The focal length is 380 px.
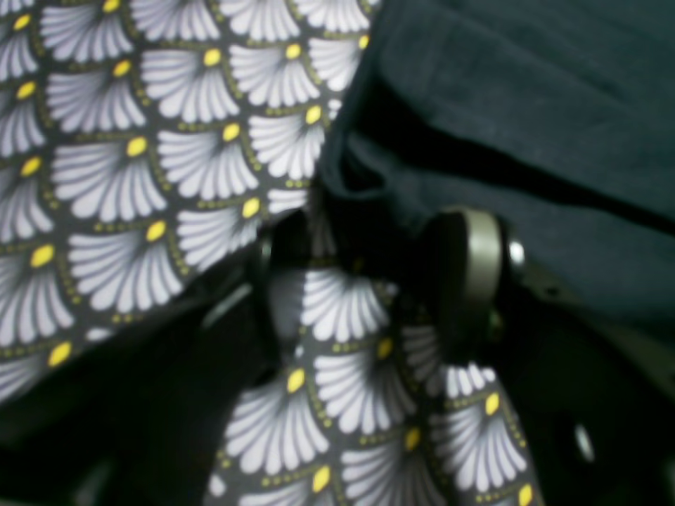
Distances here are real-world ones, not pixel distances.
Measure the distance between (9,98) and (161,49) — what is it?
0.155ft

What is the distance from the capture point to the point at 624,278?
121 mm

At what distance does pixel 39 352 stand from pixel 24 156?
59 millimetres

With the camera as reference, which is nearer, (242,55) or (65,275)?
(65,275)

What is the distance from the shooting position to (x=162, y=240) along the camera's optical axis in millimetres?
120

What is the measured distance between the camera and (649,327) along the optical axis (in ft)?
0.39

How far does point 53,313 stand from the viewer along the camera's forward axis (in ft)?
0.37

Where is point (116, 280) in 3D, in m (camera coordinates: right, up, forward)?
(-0.063, -0.008, 0.116)

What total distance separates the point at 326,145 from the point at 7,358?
107mm

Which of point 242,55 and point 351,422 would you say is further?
point 242,55

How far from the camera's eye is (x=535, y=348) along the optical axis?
7.4 centimetres

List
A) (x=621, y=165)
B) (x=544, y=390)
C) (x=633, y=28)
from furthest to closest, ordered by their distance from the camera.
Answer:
(x=633, y=28), (x=621, y=165), (x=544, y=390)

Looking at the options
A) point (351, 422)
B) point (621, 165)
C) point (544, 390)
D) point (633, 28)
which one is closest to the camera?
point (544, 390)

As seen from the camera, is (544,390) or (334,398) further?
(334,398)

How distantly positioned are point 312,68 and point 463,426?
0.436 ft

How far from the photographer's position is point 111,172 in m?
0.12

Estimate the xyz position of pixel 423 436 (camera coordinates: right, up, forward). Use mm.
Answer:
(26, -55, 111)

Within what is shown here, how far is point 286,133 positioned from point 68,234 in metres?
0.07

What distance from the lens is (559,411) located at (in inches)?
2.64

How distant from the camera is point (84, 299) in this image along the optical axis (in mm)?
113

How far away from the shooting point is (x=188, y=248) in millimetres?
120

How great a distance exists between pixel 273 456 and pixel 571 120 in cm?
15.4

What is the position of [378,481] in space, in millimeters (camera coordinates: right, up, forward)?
(12, -65, 107)
